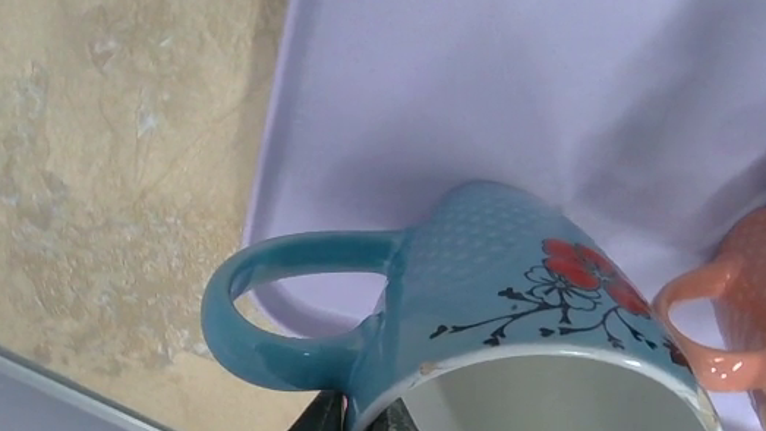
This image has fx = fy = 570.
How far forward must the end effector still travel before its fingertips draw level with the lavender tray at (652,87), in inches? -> 3.3 in
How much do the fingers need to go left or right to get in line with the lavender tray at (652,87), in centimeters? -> 8.9 cm to the right
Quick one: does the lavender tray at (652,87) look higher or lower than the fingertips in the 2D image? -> higher
